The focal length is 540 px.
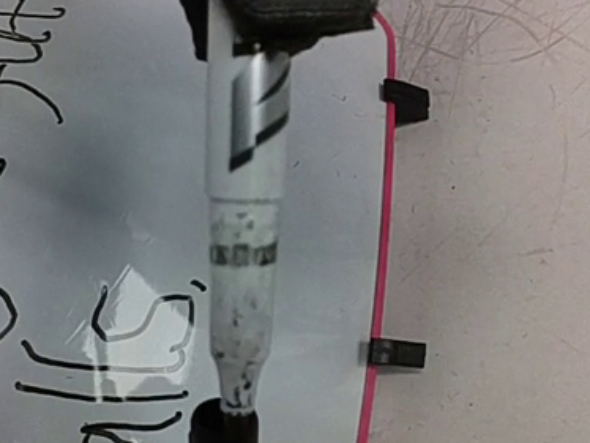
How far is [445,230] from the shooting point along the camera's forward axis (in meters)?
0.304

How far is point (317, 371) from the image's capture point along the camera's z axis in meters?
0.258

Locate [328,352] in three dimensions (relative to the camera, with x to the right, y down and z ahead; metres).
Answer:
(0.018, 0.065, 0.263)

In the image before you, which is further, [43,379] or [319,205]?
[319,205]

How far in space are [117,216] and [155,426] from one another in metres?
0.096

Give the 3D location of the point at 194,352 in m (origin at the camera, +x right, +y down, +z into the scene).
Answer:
(-0.044, 0.059, 0.234)

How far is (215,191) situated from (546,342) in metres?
0.241

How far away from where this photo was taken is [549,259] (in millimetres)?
264

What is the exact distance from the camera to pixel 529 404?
0.242m

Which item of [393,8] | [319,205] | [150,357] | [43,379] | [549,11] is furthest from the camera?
[393,8]

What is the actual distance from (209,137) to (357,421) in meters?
0.232

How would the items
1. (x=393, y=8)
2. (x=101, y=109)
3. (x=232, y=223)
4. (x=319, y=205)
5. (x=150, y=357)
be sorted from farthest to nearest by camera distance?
(x=393, y=8) → (x=319, y=205) → (x=101, y=109) → (x=150, y=357) → (x=232, y=223)

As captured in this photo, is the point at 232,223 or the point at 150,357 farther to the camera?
the point at 150,357

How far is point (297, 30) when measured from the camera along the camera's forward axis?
0.056m

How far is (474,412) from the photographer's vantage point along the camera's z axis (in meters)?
0.255

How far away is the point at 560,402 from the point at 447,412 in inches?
2.37

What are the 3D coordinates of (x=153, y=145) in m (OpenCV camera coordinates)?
(-0.068, -0.037, 0.252)

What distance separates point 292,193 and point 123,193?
87mm

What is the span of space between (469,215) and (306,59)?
13.1cm

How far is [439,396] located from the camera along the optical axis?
0.269 metres

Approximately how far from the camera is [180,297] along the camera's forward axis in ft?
0.781

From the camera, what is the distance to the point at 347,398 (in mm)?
260

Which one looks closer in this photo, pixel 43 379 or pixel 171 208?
pixel 43 379
